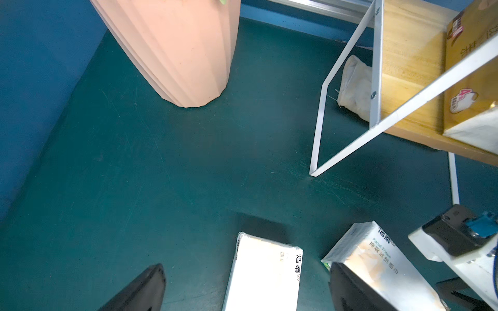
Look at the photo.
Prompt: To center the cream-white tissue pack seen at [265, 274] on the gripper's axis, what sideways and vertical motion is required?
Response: 0.9 in right, 5.1 in down

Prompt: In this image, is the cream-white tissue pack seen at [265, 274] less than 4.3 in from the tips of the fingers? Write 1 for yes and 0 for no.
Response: 0

